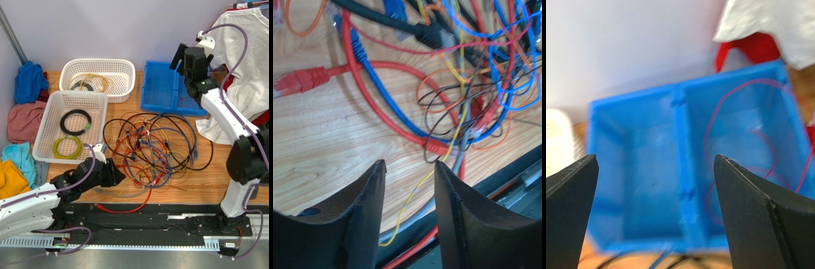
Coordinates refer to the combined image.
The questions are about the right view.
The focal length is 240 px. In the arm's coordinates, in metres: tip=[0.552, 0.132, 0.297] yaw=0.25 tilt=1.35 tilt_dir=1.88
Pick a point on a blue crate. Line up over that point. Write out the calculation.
Blue crate: pixel (636, 98)
Spot straight below the gripper: (695, 206)
Offset right in the picture ~ -0.082 m
Offset up in the picture ~ 0.175 m
Picture right, in the arm's axes = (cos(yaw), sin(yaw)) = (cos(0.25), sin(0.25)) = (0.969, 0.247)
Picture up, in the arm's axes = (-sin(yaw), cos(yaw)) = (-0.247, 0.969)
Move = offset right * picture right + offset up * picture up = -0.082 * (0.969, 0.247) + 0.175 * (-0.247, 0.969) = (-0.123, 0.149) m
Goal = tip + move = (0.552, 0.132) + (-0.123, 0.149) = (0.429, 0.281) m
Distance to move = sqrt((-0.123)**2 + 0.149**2) = 0.193 m
Lined up to begin with (within 0.02 m)? 0.193 >= 0.02, so no
